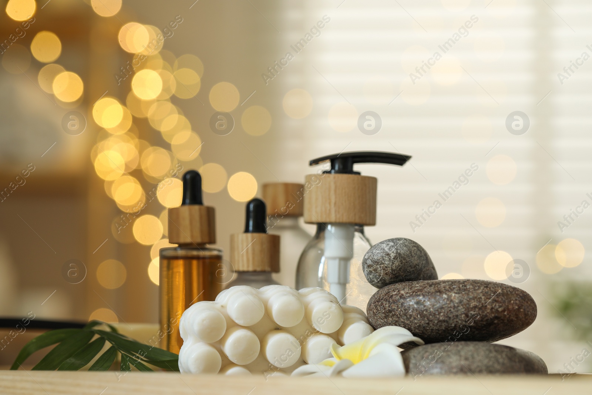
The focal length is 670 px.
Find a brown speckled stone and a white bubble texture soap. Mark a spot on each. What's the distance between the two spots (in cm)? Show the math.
Brown speckled stone: pixel (453, 310), depth ≈ 31.1 cm
White bubble texture soap: pixel (266, 330), depth ≈ 32.9 cm
Gap across the image ≈ 8.8 cm
Depth gap = 32.9 − 31.1 = 1.8 cm
Distance = √(gap across the image² + depth gap²) = √(8.8² + 1.8²) = 9.0 cm
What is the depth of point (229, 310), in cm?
32.2
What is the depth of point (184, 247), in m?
0.455
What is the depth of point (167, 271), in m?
0.437
